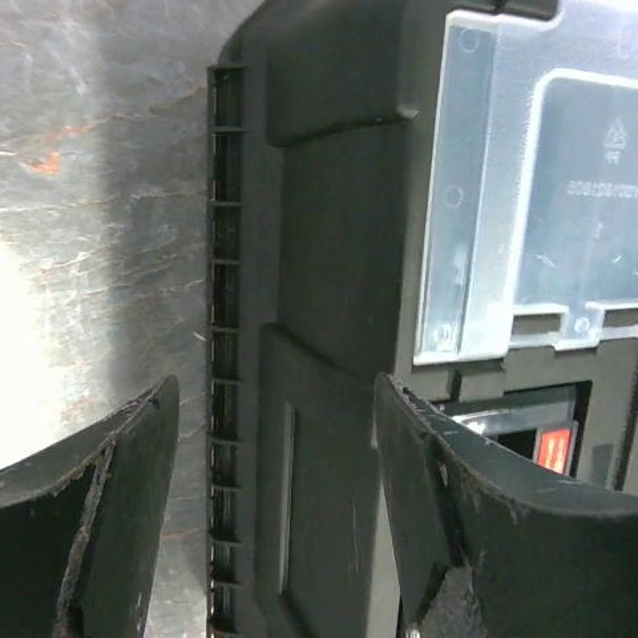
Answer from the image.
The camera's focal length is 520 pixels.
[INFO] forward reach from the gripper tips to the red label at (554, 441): 1.1 cm.
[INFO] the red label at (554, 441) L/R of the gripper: Right.
